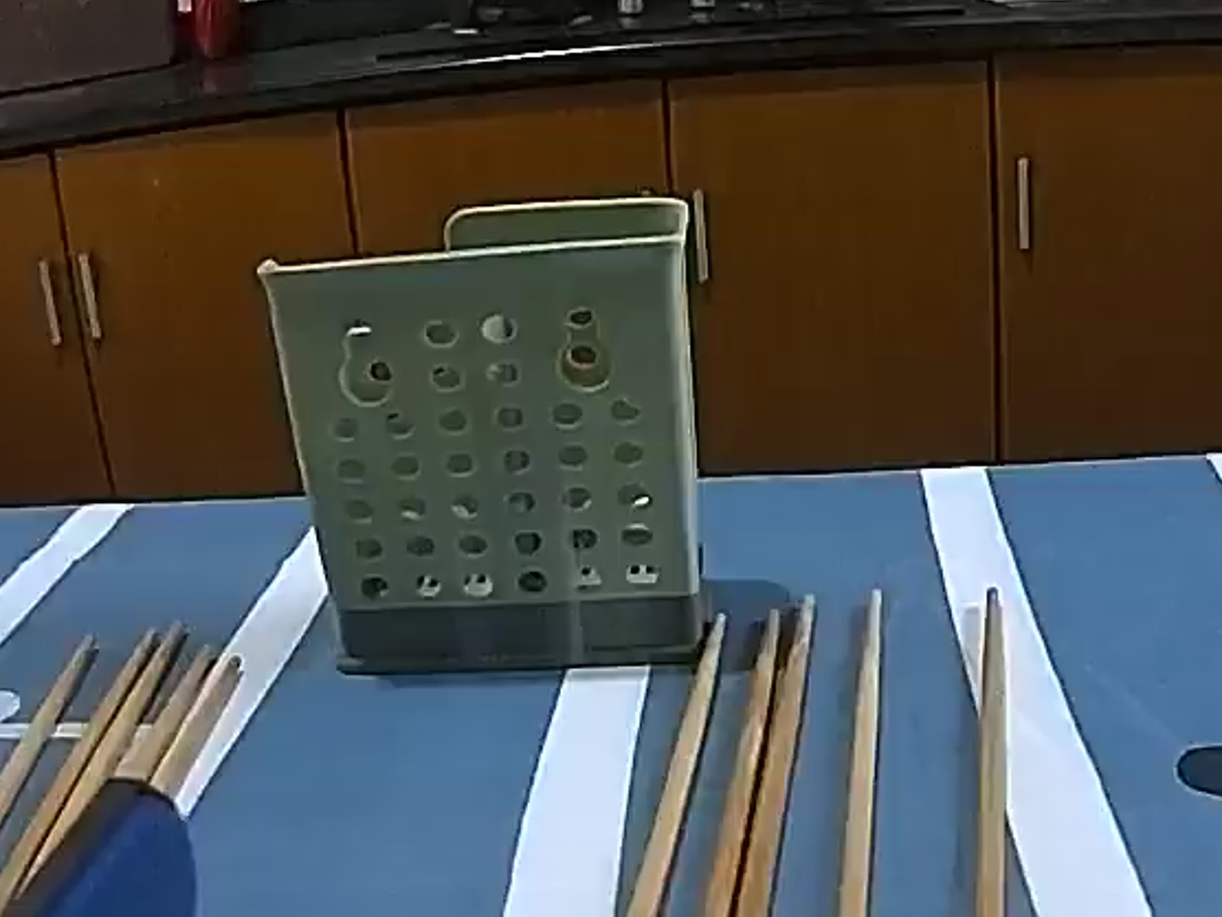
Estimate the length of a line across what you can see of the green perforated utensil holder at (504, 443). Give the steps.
Actual size ≈ 13.0 cm
Opposite edges: (297, 458), (696, 427)
Size in pixels = √((696 − 297)² + (458 − 427)²) = 400 px
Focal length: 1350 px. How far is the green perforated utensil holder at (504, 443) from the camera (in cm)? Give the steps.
Distance = focal length × actual size / size in pixels = 1350 × 13.0 / 400 = 43.9 cm
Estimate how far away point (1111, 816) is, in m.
0.346
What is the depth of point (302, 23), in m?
1.979
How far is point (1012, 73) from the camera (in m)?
1.528
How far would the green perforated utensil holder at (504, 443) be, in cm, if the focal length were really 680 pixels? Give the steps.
Distance = focal length × actual size / size in pixels = 680 × 13.0 / 400 = 22.1 cm
